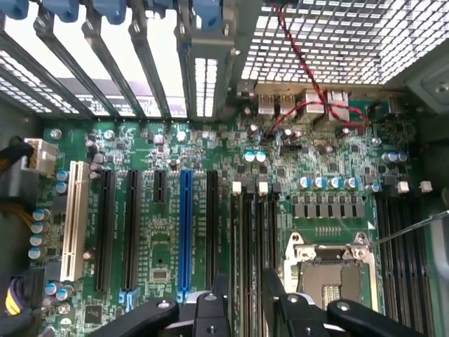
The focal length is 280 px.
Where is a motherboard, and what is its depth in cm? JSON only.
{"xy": [181, 201], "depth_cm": 21.5}
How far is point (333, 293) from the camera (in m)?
0.218
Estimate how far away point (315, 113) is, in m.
0.215
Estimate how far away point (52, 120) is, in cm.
22.2
